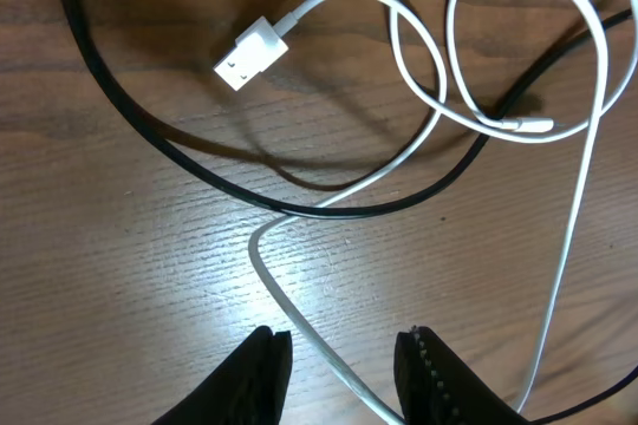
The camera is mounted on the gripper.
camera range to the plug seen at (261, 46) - 0.137 m
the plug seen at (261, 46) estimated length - 0.025 m
